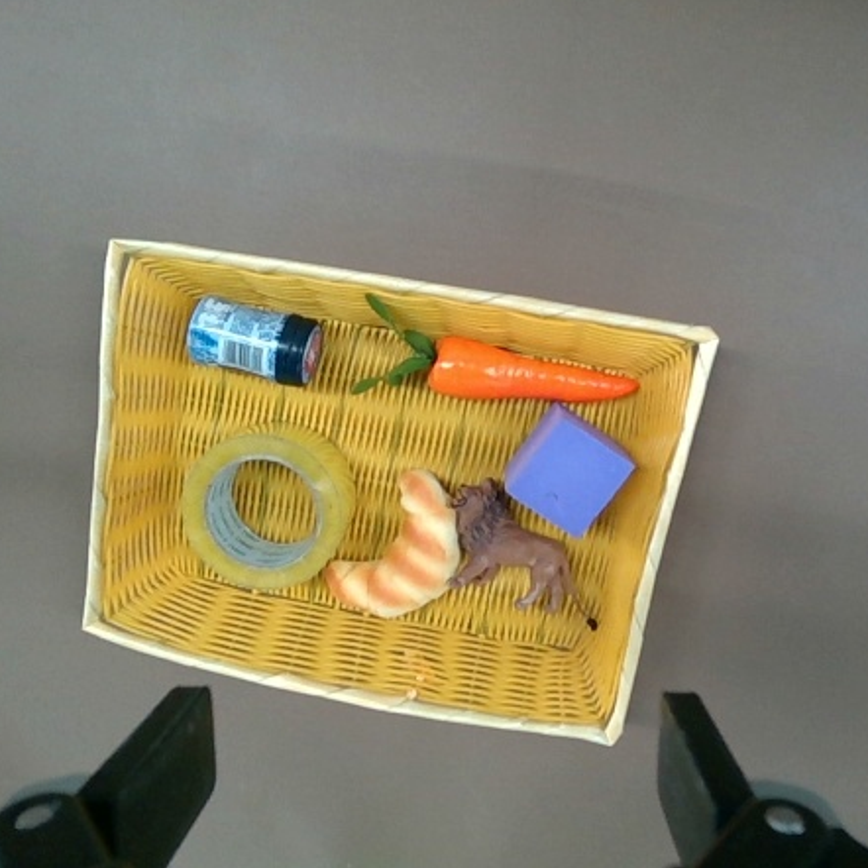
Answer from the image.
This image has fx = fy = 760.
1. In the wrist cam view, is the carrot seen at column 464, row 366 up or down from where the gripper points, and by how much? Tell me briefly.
About 0.064 metres up.
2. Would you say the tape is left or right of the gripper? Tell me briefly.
Left, as far as I can tell.
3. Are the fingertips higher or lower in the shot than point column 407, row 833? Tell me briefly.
The fingertips are higher in the shot.
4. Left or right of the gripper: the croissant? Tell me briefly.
That's left.
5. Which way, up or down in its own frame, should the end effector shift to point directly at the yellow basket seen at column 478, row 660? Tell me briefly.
The gripper should go down.
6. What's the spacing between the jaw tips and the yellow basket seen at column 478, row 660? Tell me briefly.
It's 0.413 metres.
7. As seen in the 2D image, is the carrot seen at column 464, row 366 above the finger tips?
Yes.
